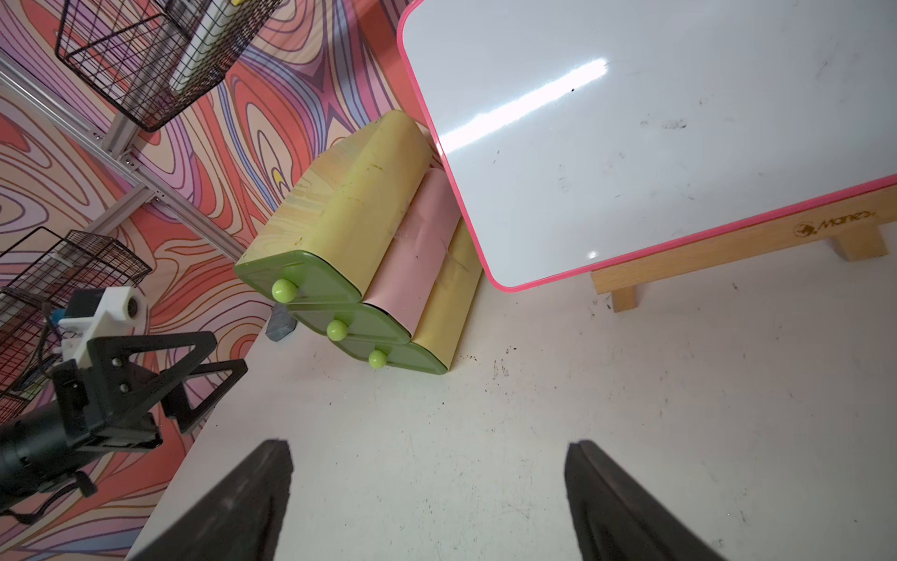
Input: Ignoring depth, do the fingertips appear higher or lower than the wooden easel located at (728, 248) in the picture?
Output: Lower.
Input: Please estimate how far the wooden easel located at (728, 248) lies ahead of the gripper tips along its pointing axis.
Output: 16.9 centimetres.
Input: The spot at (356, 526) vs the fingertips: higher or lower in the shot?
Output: Lower.
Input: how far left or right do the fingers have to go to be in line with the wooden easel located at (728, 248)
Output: 22.9 centimetres to the right.
